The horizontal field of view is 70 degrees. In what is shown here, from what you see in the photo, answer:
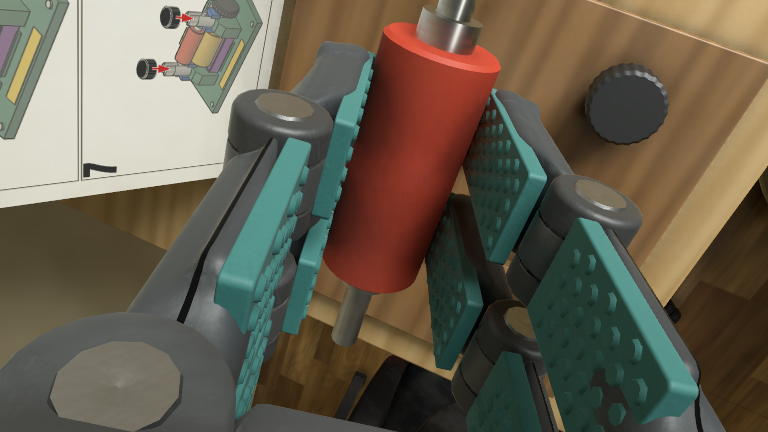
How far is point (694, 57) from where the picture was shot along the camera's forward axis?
231 millimetres

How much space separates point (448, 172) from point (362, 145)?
0.021 meters

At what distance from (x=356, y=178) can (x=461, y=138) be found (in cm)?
2.7

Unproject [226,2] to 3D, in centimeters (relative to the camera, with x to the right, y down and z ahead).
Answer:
(-7.3, -10.0, 25.6)

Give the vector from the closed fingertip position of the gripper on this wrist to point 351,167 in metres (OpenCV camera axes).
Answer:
(-0.012, -0.007, 0.006)

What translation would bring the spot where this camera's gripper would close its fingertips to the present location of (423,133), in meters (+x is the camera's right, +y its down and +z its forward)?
(0.005, -0.013, -0.008)

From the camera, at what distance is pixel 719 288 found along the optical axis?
1.097 m

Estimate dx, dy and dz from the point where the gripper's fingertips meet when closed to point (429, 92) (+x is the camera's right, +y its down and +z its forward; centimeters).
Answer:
(0.6, -2.1, -1.3)

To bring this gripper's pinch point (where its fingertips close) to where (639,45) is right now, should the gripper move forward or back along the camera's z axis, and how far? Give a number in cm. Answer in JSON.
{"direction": "forward", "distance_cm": 10.7}

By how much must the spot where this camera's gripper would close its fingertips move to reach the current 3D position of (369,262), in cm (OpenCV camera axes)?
(-0.8, 1.7, 1.1)

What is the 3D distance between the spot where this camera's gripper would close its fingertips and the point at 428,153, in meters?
0.012

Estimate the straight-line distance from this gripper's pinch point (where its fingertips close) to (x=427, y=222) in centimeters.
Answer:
1.2

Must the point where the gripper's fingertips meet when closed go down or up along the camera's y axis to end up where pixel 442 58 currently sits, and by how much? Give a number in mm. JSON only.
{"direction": "up", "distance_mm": 27}

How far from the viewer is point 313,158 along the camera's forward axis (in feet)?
0.278

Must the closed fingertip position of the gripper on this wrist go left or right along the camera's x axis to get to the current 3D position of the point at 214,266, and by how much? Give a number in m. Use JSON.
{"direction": "left", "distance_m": 0.021}

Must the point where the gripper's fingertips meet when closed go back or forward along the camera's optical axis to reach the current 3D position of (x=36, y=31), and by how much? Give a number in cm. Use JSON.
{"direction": "forward", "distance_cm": 8.3}

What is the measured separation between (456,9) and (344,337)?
9.9 cm

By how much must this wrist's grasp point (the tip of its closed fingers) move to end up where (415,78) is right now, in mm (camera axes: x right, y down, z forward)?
(3, -24, -13)

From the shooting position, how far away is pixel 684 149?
9.77 inches

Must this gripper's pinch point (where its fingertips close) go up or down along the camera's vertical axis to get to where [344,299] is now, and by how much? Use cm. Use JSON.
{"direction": "down", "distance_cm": 3.0}
